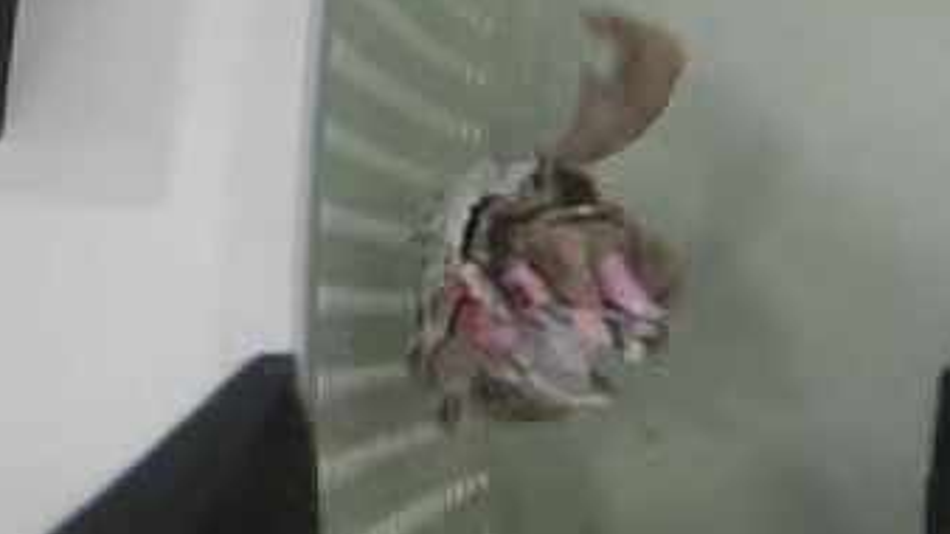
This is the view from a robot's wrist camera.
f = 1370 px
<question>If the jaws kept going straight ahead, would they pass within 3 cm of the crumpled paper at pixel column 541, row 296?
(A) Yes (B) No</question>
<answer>(B) No</answer>
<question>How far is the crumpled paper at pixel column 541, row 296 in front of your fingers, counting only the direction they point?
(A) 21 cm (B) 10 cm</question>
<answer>(B) 10 cm</answer>
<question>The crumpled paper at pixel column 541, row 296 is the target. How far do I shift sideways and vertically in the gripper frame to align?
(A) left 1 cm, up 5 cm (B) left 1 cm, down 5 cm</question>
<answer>(B) left 1 cm, down 5 cm</answer>
